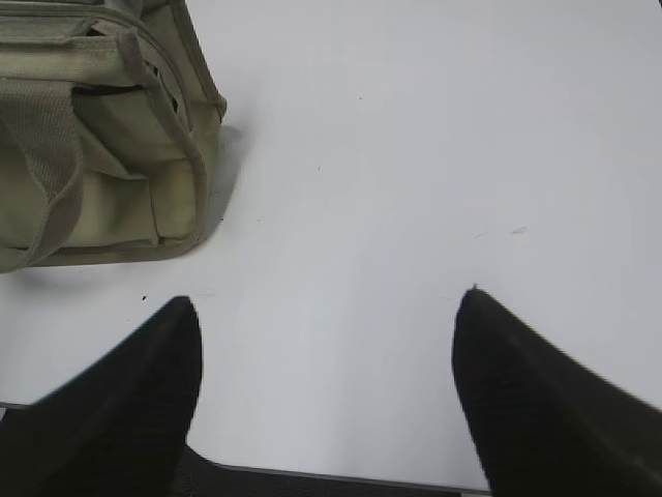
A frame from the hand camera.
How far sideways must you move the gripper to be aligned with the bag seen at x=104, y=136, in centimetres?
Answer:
13.3 cm left
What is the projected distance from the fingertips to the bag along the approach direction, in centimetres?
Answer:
around 21.3 cm
